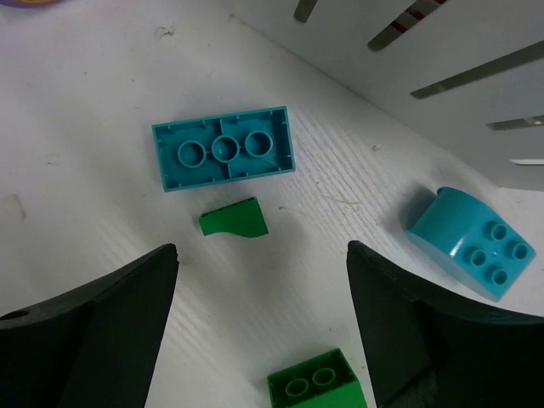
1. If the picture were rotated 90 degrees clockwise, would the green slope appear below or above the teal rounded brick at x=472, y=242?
Above
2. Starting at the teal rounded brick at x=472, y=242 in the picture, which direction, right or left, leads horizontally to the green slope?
Left
